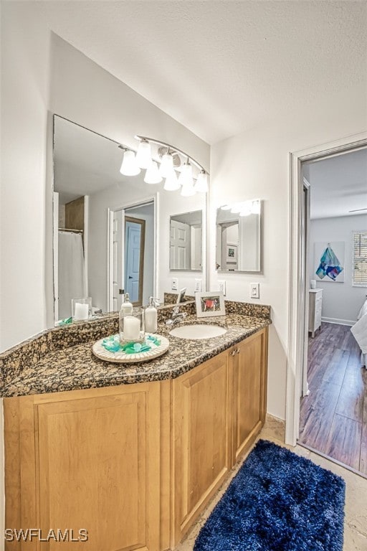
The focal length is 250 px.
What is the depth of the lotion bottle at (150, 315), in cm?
147.0
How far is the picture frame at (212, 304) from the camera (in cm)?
188.5
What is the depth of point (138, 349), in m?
1.060
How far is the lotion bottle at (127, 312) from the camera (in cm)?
125.3
